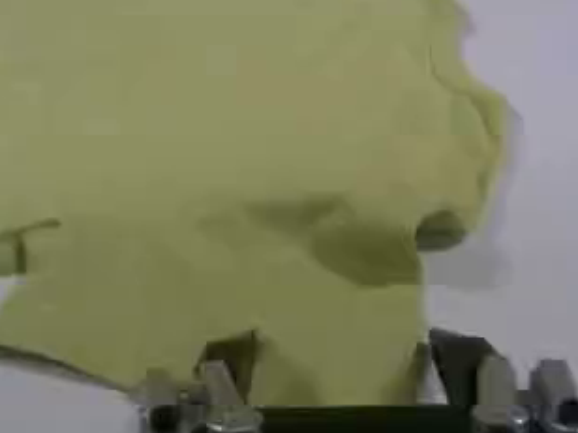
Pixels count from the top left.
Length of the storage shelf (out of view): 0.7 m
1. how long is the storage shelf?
The storage shelf is 0.7 m long.
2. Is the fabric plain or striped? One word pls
Plain
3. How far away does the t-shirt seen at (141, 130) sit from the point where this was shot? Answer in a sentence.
It's roughly 34.1 centimeters from the lens.
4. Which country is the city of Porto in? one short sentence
Porto is in Portugal.
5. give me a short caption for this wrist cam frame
Gripper above a yellow-green garment
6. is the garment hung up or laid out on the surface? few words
Laid out, a bit rumpled
